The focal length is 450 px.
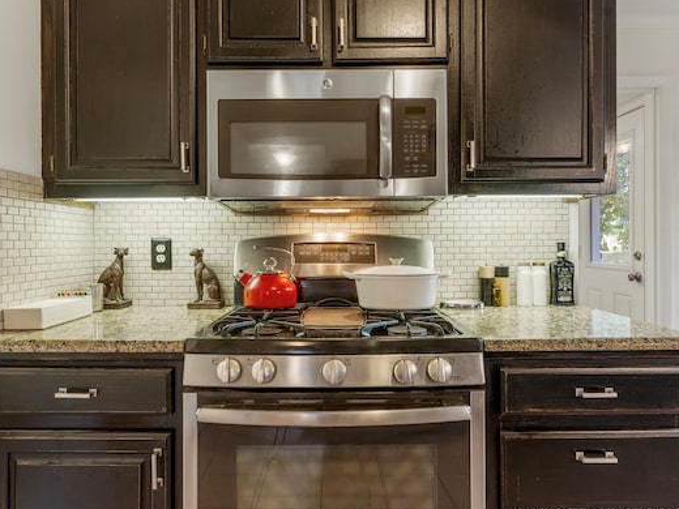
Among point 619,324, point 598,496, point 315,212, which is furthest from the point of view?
point 315,212

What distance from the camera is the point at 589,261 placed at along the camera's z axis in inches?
142

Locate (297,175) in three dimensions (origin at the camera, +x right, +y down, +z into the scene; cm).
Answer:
(-15, -28, 157)

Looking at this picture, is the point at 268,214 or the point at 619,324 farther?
the point at 268,214

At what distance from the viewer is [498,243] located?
1.99 meters

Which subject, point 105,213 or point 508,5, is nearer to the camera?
point 508,5

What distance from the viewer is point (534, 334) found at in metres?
1.38

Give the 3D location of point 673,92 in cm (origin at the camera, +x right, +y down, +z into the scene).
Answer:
(208, -101, 283)

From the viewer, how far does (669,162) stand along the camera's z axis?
2.82 metres

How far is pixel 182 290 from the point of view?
78.0 inches

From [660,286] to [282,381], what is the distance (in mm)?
2661

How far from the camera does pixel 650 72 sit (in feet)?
9.29

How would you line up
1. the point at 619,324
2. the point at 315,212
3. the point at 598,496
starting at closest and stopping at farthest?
the point at 598,496, the point at 619,324, the point at 315,212

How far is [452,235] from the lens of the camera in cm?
198

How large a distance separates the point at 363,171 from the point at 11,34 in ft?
4.12

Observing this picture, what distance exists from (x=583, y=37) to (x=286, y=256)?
4.48 feet

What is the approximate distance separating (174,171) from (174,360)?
26.5 inches

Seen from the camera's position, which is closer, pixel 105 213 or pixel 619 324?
pixel 619 324

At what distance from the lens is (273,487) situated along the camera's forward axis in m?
1.26

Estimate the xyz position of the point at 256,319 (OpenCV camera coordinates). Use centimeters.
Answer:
(-29, 22, 156)

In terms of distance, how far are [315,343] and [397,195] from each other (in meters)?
0.62

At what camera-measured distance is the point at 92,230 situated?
1969 mm

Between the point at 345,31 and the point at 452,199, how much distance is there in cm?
81
